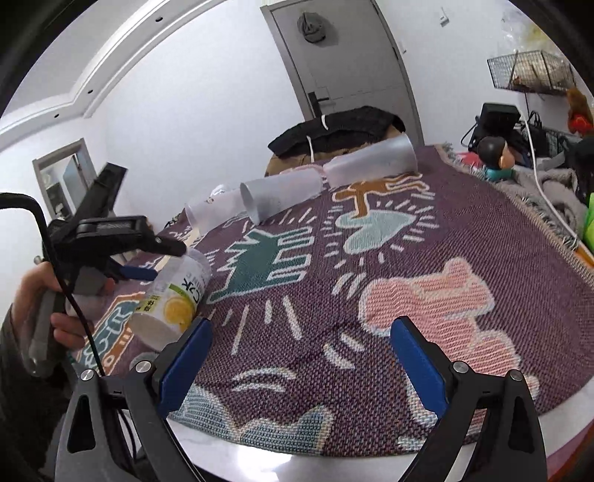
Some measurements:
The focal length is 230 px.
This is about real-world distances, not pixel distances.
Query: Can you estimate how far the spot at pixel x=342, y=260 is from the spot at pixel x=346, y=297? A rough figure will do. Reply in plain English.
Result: Somewhere around 60 mm.
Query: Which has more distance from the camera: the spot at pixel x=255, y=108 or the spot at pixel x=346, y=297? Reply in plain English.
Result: The spot at pixel x=255, y=108.
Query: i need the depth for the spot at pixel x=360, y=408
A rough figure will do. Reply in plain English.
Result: Depth: 111 mm.
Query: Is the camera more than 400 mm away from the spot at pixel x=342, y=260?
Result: no
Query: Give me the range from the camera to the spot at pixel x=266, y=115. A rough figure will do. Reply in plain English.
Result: About 1539 mm.
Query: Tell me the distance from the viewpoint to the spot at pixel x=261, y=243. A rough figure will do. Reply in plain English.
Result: 344 mm from the camera.
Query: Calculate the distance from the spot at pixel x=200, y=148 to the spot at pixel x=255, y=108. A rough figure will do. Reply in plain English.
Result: 617 mm
